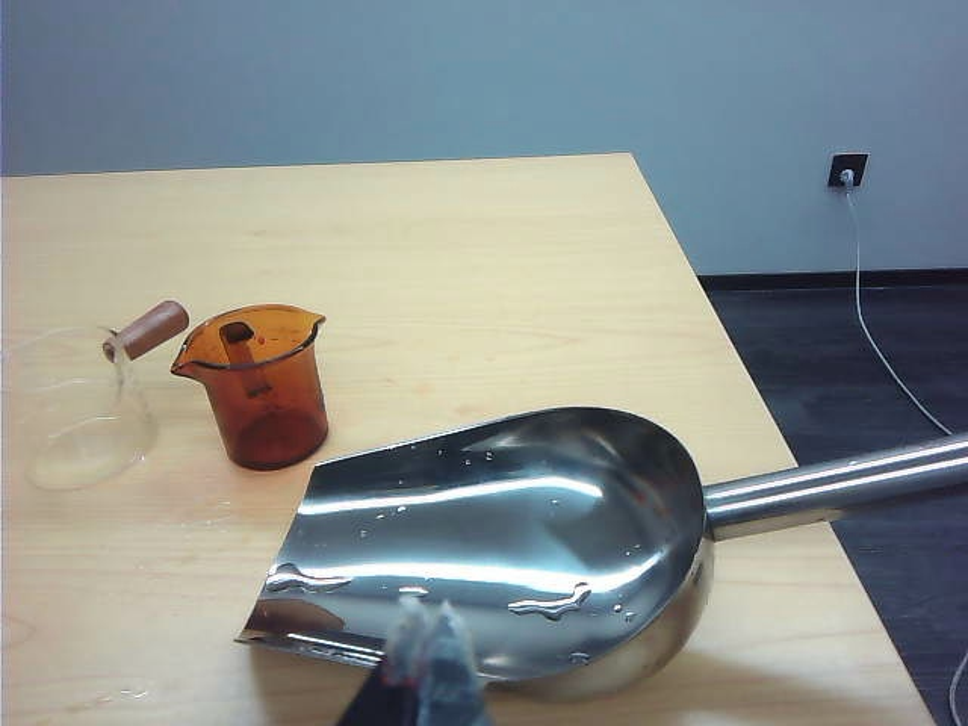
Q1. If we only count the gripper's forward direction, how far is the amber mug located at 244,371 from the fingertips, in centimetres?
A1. 18.5cm.

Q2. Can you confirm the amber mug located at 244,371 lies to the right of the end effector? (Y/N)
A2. N.

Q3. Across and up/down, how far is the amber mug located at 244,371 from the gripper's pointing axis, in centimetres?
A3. Left by 10.1cm; down by 7.6cm.

